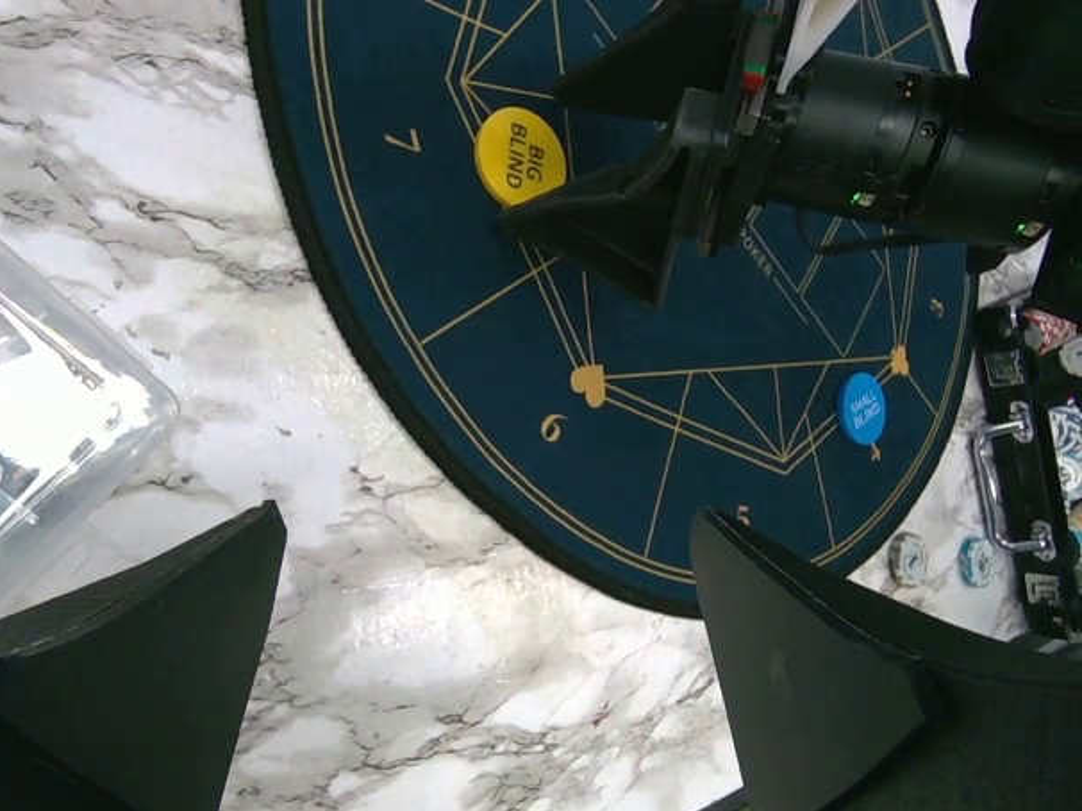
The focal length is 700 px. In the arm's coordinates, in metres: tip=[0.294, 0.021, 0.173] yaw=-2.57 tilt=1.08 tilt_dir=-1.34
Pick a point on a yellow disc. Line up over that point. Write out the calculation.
Yellow disc: at (520, 159)
Spot straight below the gripper: (294, 519)
Gap right in the picture ≈ 0.100 m
Gap up in the picture ≈ 0.174 m
Picture right, in the arm's axes = (cos(yaw), sin(yaw)) = (cos(-2.57), sin(-2.57)) = (-0.841, -0.541)
Picture up, in the arm's axes = (-sin(yaw), cos(yaw)) = (0.541, -0.841)
Move = gap right × picture right + gap up × picture up = 0.100 × (-0.841, -0.541) + 0.174 × (0.541, -0.841) = (0.010, -0.200) m
New position = tip + move = (0.294, 0.021) + (0.010, -0.200) = (0.304, -0.179) m
Length of the move = √(0.010² + (-0.200)²) = 0.200 m
Already lined up (within 0.02 m)? 0.200 ≥ 0.02, so no
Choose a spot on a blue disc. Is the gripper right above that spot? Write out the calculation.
Blue disc: at (861, 406)
Spot straight below the gripper: (294, 519)
Gap right in the picture ≈ 0.381 m
Gap up in the picture ≈ 0.075 m
Picture right, in the arm's axes = (cos(yaw), sin(yaw)) = (cos(-2.57), sin(-2.57)) = (-0.841, -0.541)
Picture up, in the arm's axes = (-sin(yaw), cos(yaw)) = (0.541, -0.841)
Move = gap right × picture right + gap up × picture up = 0.381 × (-0.841, -0.541) + 0.075 × (0.541, -0.841) = (-0.280, -0.269) m
New position = tip + move = (0.294, 0.021) + (-0.280, -0.269) = (0.014, -0.248) m
Length of the move = √((-0.280)² + (-0.269)²) = 0.388 m
Lined up (within 0.02 m)? 0.388 ≥ 0.02, so no
